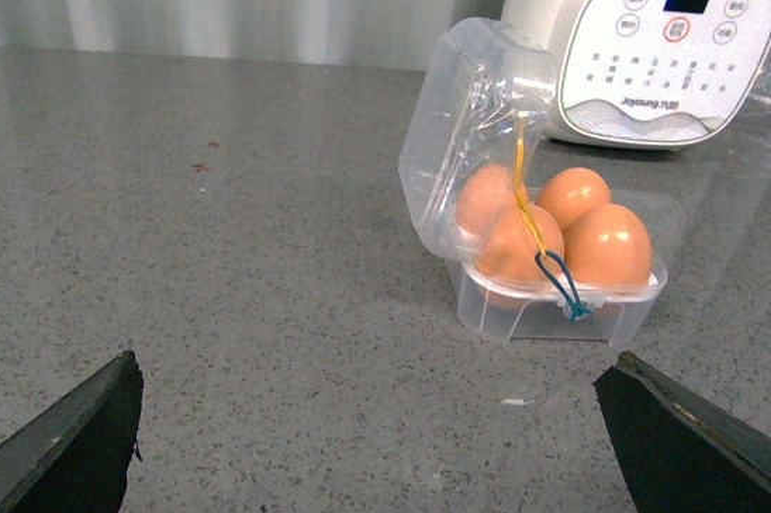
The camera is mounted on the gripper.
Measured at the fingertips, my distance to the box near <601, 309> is 20.4 cm.
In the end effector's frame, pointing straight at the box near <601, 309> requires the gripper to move down.
